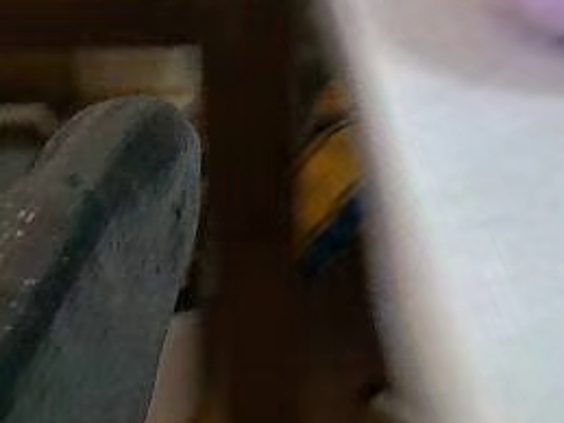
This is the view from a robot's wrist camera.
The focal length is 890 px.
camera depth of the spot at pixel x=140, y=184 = 85 mm
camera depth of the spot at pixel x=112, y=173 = 82 mm
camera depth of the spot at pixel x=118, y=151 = 86 mm
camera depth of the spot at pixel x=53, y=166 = 84 mm
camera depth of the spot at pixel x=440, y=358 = 211 mm
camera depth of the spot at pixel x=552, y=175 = 258 mm
